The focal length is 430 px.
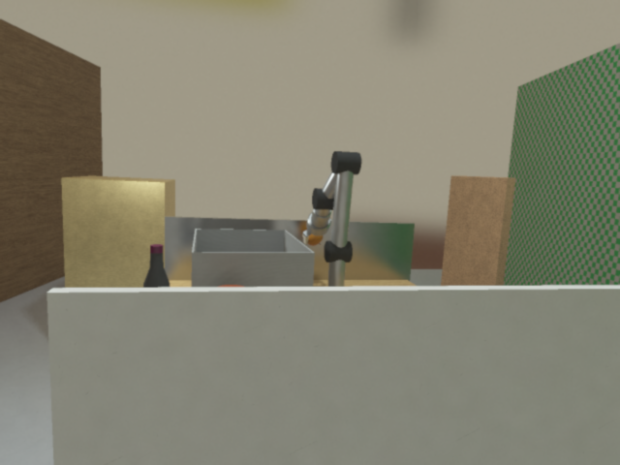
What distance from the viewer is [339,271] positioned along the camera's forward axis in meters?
1.29

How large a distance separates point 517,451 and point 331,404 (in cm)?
33.8

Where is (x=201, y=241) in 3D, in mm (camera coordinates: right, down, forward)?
(-357, 30, 1393)

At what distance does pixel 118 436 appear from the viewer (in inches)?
22.31

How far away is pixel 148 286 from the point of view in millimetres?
998

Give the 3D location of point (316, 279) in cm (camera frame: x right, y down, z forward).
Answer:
(2.5, 18.6, 168.1)

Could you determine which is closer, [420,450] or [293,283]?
[420,450]

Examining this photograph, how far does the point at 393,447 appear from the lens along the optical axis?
652 mm

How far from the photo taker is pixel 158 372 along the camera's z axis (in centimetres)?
56.4

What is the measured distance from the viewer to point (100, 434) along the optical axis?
0.56 metres

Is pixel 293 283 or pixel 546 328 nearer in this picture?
pixel 546 328

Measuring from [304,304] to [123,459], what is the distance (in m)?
0.32

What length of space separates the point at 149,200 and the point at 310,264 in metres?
1.98

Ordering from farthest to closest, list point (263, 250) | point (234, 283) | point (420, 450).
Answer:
point (263, 250) → point (234, 283) → point (420, 450)

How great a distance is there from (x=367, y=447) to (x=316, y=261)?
1051mm

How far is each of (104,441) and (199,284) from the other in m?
0.48

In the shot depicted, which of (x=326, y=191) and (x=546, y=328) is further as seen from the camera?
(x=326, y=191)

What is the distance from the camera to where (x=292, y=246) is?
52.30 inches

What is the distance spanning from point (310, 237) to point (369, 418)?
95.6 centimetres

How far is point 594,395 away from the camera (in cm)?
71.2

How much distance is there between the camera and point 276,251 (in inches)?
57.42

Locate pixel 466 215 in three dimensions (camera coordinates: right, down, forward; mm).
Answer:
(896, -97, 2434)

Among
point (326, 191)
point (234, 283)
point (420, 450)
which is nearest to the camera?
point (420, 450)
